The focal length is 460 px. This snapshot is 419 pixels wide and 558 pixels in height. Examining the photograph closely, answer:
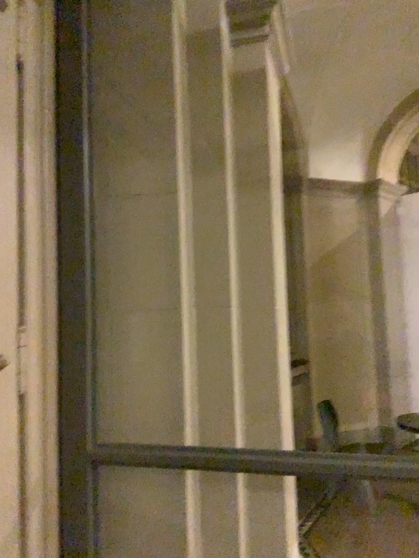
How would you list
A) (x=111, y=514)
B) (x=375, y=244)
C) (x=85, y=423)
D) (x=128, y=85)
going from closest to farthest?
(x=375, y=244) < (x=85, y=423) < (x=111, y=514) < (x=128, y=85)

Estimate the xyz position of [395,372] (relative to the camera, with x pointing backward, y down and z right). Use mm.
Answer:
(-1570, 338, 631)

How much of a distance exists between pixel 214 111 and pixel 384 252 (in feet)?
3.64

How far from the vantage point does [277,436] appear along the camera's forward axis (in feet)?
7.11

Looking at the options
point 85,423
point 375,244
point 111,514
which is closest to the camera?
point 375,244

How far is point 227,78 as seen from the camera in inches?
86.3

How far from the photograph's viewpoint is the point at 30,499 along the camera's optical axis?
159cm

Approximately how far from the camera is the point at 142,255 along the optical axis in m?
2.04

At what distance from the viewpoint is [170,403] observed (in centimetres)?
198

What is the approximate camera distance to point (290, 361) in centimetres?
213

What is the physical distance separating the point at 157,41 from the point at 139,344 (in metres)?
1.37

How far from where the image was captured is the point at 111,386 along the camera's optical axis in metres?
1.96

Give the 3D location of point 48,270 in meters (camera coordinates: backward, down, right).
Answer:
(-1.73, -0.01, -0.60)

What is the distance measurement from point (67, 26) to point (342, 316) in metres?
1.59

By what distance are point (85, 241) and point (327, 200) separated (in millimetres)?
979

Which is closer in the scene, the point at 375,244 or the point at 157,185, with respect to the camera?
the point at 375,244

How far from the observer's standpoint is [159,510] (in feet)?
6.37

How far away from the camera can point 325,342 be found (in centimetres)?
162

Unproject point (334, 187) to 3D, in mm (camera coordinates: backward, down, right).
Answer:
(-1615, -298, 436)

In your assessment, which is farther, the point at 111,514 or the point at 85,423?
the point at 111,514

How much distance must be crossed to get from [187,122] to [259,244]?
0.67 m

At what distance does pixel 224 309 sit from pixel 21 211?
95cm
